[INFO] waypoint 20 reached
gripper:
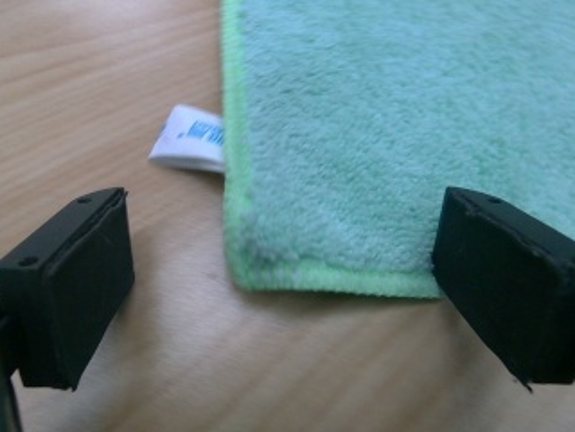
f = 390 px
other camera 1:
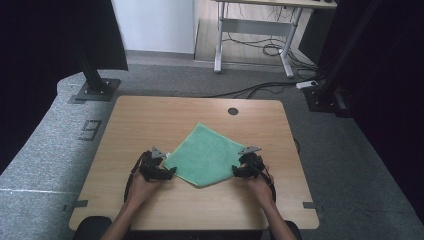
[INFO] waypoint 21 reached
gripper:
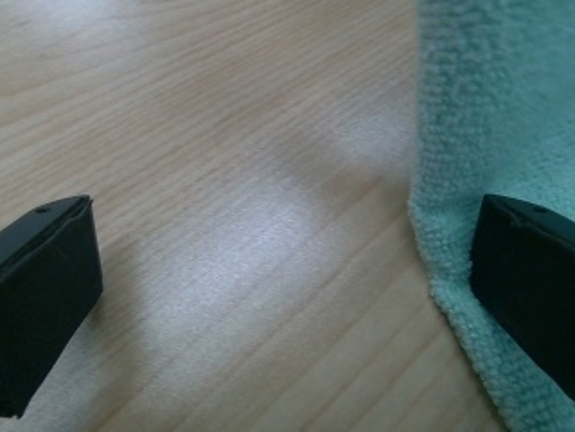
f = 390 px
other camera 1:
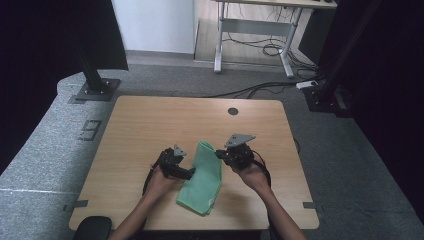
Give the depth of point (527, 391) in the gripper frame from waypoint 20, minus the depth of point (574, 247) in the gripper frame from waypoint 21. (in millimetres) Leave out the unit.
28
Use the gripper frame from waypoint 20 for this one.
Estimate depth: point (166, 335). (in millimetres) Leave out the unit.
92
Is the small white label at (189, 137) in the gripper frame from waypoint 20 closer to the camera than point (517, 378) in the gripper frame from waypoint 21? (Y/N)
N
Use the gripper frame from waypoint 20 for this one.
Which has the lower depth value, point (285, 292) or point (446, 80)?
point (285, 292)
